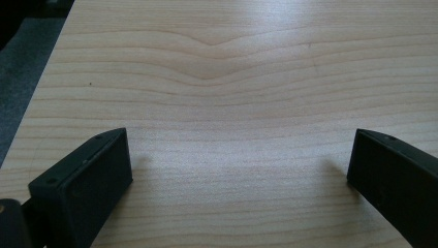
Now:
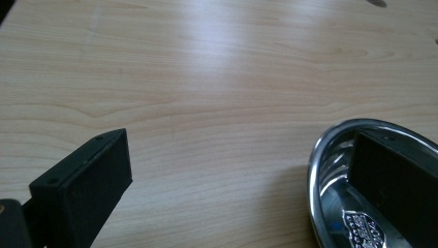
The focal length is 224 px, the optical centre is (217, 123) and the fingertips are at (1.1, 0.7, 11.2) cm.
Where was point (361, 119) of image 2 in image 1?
out of view
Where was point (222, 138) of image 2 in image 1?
[390, 76]
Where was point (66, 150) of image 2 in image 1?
[182, 83]
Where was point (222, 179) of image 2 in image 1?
[401, 132]
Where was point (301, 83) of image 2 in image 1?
out of view
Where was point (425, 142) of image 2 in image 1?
out of view
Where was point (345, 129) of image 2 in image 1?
out of view
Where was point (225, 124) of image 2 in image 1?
[390, 57]
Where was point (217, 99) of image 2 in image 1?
[370, 24]
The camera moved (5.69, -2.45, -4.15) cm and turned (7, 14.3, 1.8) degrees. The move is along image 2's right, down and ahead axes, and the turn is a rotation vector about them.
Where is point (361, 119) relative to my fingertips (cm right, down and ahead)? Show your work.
Match in image 1: out of view, so can't triangulate
Depth ≈ 16.7 cm
Right of the camera = (x − centre x) × depth / focal length = (361 − 217) × 16.7 / 224 = 10.7 cm
Down from the camera = (y − centre y) × depth / focal length = (119 − 123) × 16.7 / 224 = -0.3 cm
Offset = (right, down, depth) − fingertips = (10.7, -0.3, 16.7) − (1.1, 0.7, 11.2) = (9.6, -1.0, 5.5) cm
Between the fingers? no
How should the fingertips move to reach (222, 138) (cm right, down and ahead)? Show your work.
Match in image 1: (390, 76)
Lens distortion: small
Without the rotation = (390, 76) rotated by (-7, -14.3, -1.8) degrees = (311, 105)
Disparity in x = 311 − 222 = 89 px
Pixels from centre = 311 − 217 = 94 px
Depth = (focal length × move right − pixels from centre × move ahead) / disparity = (224 × 5.69 − 94 × (-4.15)) / 89 = (1274.56 − (-390.1)) / 89 = 1664.66 / 89 = 18.7 cm
Right of the camera = (x − centre x) × depth / focal length = (222 − 217) × 18.7 / 224 = 0.4 cm
Down from the camera = (y − centre y) × depth / focal length = (138 − 123) × 18.7 / 224 = 1.3 cm
Offset = (right, down, depth) − fingertips = (0.4, 1.3, 18.7) − (1.1, 0.7, 11.2) = (-0.7, 0.6, 7.5) cm
Between the fingers? no
